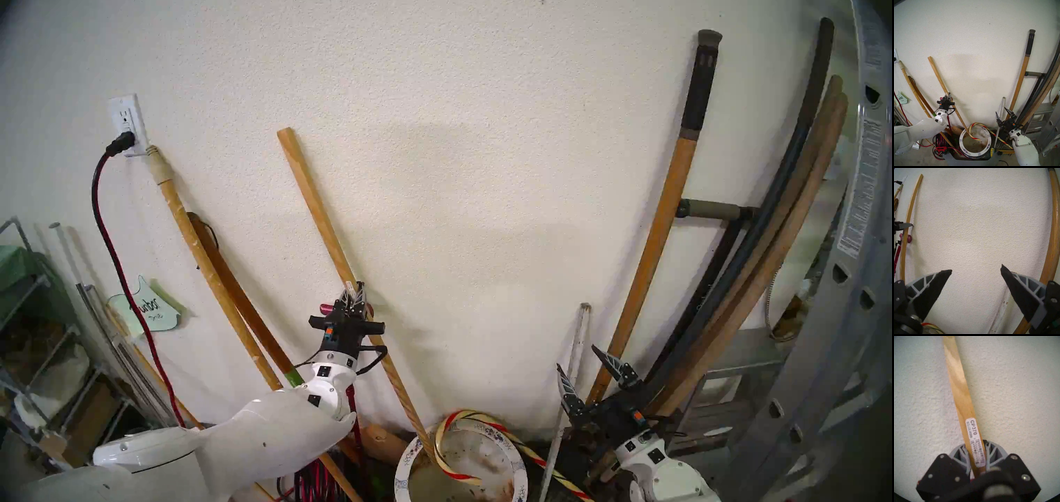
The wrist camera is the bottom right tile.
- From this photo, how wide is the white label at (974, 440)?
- Looks like 1.1 centimetres.
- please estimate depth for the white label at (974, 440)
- The white label at (974, 440) sits about 7.8 centimetres away.
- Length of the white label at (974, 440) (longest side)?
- It's about 5.3 centimetres long.
